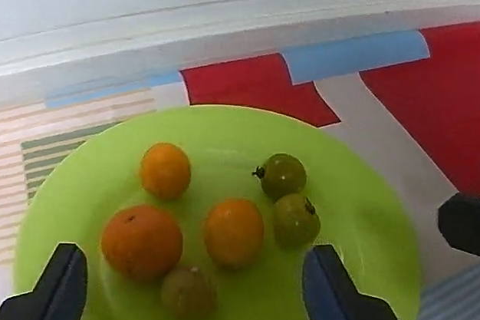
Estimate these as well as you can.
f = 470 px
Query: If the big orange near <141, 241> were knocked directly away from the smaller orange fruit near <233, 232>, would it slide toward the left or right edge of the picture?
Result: left
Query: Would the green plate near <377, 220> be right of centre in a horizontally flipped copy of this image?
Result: no
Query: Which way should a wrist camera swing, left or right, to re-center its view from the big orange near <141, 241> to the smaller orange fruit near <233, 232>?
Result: right
